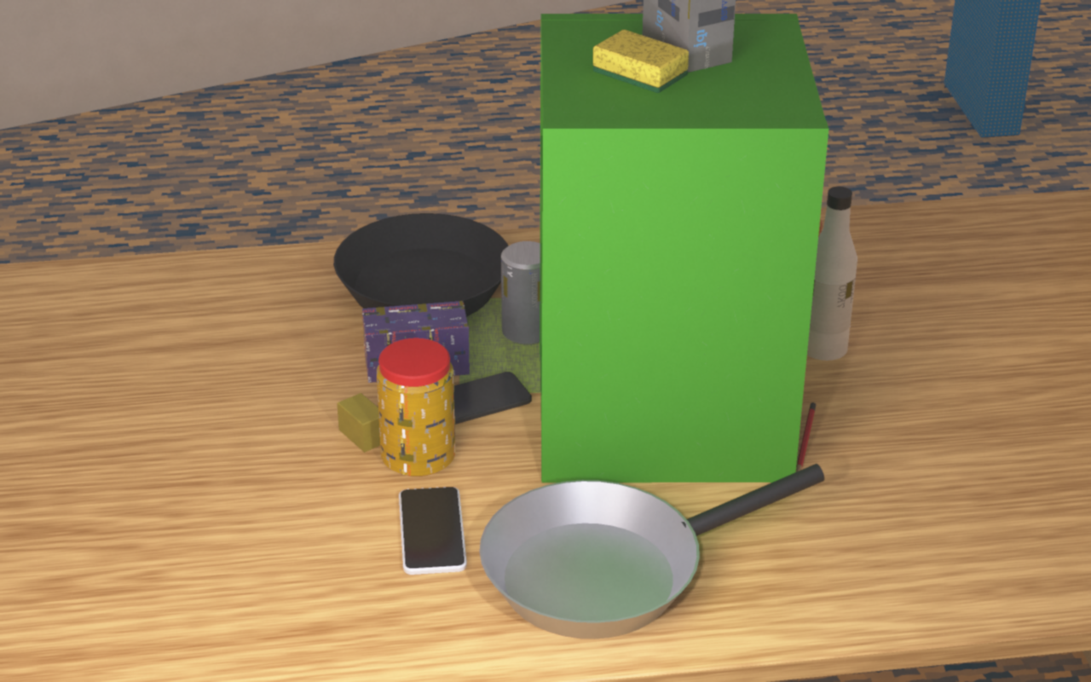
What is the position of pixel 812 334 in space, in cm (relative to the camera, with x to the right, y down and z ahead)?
(34.2, -0.8, 250.3)

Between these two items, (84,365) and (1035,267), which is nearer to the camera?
(84,365)

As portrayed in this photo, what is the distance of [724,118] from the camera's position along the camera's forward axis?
2060 millimetres

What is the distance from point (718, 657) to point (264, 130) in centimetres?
270.5

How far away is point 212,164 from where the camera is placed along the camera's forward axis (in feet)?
14.312

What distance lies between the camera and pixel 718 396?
2.234 meters

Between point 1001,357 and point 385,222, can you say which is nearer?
point 1001,357

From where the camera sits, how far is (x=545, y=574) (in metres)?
2.162

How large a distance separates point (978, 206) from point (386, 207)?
1679 mm

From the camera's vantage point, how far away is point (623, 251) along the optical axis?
2.124 meters

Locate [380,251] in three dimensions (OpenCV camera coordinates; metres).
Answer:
(-0.228, -0.125, 2.710)

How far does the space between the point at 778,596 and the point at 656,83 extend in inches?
22.57

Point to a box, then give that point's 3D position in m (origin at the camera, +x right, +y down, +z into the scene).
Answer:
(417, 325), at (-0.160, -0.020, 2.446)

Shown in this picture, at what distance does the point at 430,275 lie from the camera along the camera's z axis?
267.1 cm

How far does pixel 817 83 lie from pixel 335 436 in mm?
2614

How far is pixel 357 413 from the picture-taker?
2.342 meters

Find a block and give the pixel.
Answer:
(360, 421)

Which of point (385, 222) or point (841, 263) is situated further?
point (385, 222)

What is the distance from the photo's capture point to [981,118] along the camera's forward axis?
446.6cm
